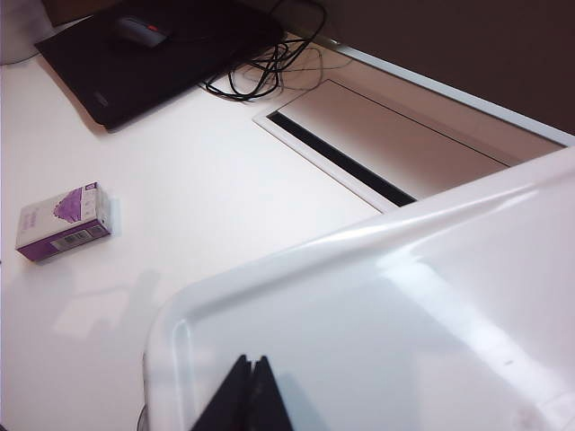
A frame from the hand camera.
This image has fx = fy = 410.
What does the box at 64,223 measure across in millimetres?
52
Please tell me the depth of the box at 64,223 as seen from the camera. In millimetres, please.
354
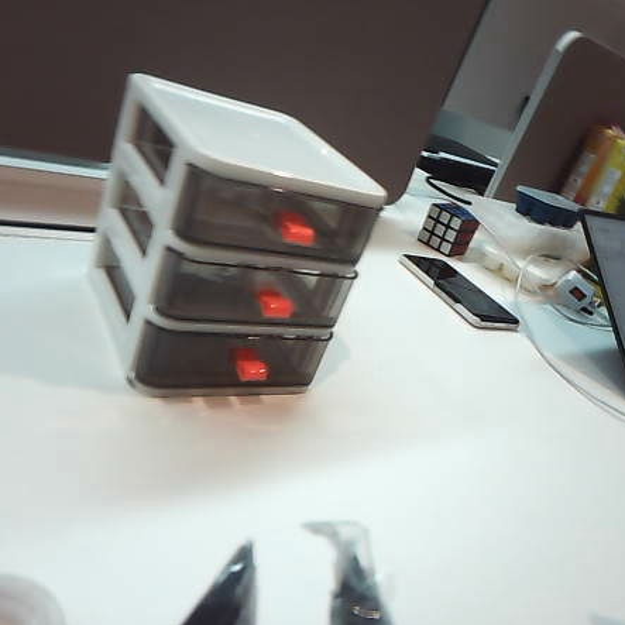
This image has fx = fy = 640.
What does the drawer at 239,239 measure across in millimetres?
39
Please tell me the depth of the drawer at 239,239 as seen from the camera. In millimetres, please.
383
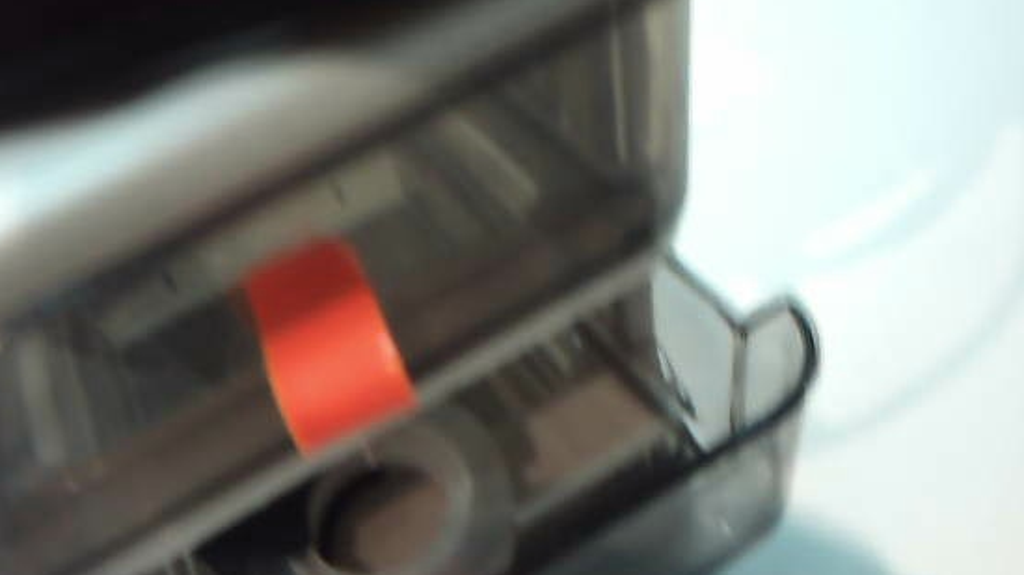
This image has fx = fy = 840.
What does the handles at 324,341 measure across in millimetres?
16
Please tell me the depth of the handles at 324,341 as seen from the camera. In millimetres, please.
108
